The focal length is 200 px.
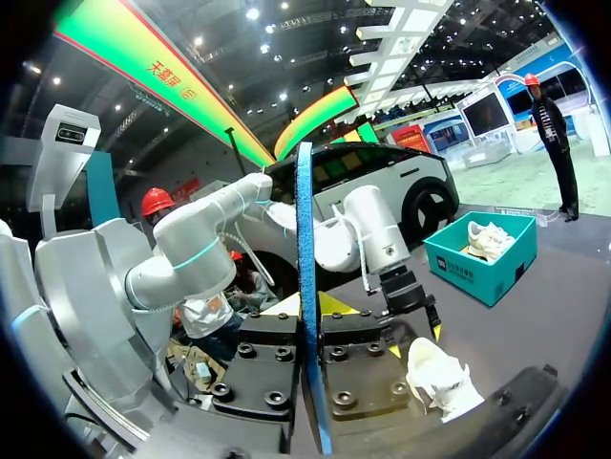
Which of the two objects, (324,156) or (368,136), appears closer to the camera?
(324,156)

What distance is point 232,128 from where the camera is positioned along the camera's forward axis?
593.4cm

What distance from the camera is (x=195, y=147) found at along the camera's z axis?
603.3cm

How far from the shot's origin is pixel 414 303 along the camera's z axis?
11.77 inches

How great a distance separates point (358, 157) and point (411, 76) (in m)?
6.59

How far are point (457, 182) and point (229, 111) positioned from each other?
22.862 ft

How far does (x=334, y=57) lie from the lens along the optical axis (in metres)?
4.83

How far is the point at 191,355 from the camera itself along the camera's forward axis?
126.9cm

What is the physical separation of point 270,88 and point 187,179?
4.16 metres

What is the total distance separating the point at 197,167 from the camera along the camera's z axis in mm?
6105

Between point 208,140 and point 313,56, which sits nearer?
point 313,56

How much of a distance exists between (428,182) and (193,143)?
7156 mm

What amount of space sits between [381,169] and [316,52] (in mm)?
4718

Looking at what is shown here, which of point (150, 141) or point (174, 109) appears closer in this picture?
point (174, 109)

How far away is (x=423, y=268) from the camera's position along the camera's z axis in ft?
2.50

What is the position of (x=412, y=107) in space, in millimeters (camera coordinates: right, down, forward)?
(4191, -4574, 6545)

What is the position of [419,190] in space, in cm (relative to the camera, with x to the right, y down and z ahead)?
(159.1, -42.7, 261.4)

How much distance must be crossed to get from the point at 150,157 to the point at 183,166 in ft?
4.97

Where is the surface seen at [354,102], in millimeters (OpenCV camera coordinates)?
(1502, -3930, 5871)

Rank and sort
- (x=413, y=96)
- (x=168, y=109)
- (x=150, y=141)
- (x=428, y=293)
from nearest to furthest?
(x=428, y=293)
(x=168, y=109)
(x=150, y=141)
(x=413, y=96)

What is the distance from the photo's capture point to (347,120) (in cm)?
645.2

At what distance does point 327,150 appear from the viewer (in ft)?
8.77

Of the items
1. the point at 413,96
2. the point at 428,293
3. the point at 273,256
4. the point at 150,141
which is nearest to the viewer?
the point at 428,293
